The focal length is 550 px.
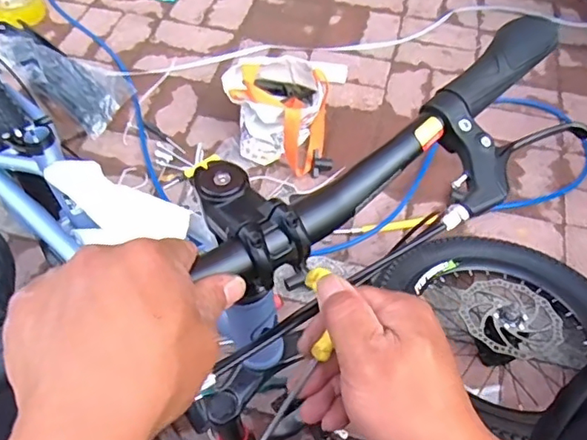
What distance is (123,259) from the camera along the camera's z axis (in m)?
0.262

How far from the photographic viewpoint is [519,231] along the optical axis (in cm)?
104.7

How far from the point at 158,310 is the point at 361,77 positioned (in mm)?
1173

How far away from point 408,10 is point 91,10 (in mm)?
861

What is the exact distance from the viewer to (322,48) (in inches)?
54.97

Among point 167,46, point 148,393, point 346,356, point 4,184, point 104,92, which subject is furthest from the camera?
point 167,46

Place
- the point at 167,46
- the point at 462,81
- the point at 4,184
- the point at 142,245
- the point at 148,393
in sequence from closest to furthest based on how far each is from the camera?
the point at 148,393, the point at 142,245, the point at 462,81, the point at 4,184, the point at 167,46

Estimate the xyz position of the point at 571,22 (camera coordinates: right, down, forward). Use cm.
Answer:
(74.4, -52.9, 147.3)

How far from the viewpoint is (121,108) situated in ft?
3.989

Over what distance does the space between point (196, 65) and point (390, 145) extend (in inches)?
42.87

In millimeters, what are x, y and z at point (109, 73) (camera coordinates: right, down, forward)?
(-424, -337, 1265)

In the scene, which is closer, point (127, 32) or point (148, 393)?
point (148, 393)

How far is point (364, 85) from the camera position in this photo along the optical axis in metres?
1.320

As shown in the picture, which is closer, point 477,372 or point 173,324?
point 173,324

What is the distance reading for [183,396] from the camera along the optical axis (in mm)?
257

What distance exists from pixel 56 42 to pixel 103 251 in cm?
133.5

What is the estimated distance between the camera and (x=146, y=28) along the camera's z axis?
1429mm

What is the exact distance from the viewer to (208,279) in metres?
0.318

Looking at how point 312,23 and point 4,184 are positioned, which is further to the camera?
point 312,23

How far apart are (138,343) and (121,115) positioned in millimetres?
1060

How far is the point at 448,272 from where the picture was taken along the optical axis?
37.36 inches

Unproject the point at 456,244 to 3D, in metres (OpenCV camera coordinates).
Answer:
(0.283, 0.042, 0.957)

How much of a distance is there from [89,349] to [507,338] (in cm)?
70.6
